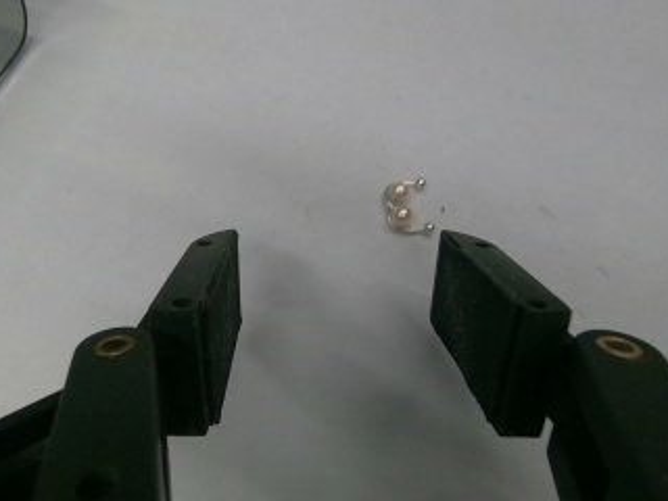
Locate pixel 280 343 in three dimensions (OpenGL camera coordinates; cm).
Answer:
(-1.3, -2.3, -11.2)

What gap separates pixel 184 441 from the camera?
0.336 ft

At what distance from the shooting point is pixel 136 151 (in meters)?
0.131

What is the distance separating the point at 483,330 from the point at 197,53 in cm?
12.5

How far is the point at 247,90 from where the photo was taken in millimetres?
141

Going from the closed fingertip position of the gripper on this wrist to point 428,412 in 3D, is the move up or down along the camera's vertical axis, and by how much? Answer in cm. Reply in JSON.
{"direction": "down", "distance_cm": 3.1}

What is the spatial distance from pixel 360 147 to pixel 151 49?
79 mm

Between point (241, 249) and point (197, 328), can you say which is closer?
point (197, 328)

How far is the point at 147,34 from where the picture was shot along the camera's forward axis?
0.149 meters

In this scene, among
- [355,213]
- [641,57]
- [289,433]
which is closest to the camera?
[289,433]

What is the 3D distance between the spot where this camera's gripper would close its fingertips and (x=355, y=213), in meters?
0.022

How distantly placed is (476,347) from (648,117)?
10.7 cm

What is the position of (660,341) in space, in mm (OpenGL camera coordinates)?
(79, -22, -116)

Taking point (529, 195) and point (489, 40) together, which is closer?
point (529, 195)

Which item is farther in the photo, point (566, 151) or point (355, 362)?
point (566, 151)

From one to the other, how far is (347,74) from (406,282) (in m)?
0.071

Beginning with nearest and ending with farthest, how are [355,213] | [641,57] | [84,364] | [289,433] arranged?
[84,364], [289,433], [355,213], [641,57]

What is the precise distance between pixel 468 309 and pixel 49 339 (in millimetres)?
100

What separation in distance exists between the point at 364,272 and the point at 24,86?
125 millimetres

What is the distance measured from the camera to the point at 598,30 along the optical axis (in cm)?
15.5

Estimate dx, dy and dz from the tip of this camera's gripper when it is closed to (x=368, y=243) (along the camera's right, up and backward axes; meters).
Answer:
(0.009, 0.008, -0.010)

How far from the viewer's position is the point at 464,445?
0.344ft

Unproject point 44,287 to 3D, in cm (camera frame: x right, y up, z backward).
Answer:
(-7.7, -1.0, -11.5)

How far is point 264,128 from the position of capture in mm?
136

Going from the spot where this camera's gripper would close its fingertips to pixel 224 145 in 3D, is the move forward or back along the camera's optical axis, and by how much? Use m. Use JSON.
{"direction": "forward", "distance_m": 0.020}

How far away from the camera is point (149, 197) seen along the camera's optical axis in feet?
0.413

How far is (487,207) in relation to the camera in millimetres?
128
